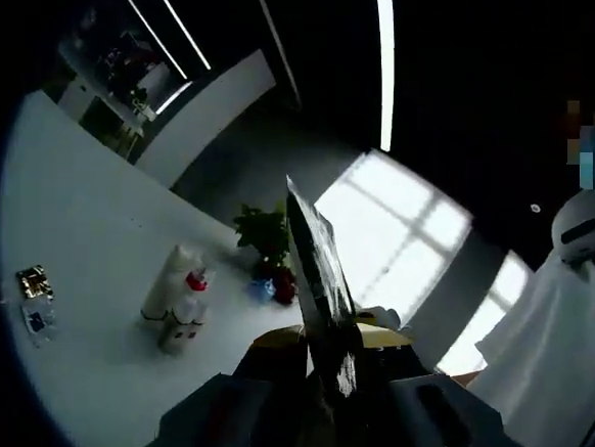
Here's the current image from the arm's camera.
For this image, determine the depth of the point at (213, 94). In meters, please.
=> 2.24 m
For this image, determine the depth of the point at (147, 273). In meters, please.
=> 0.41 m
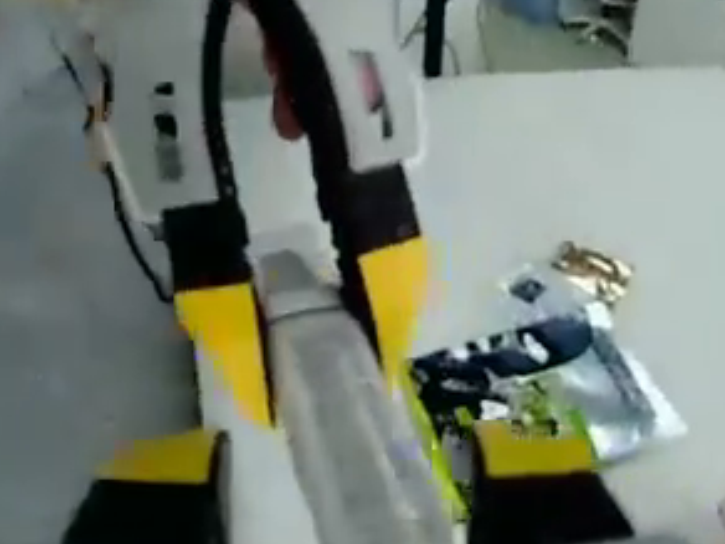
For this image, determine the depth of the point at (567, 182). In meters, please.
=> 0.48 m
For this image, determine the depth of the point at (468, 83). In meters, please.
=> 0.65 m
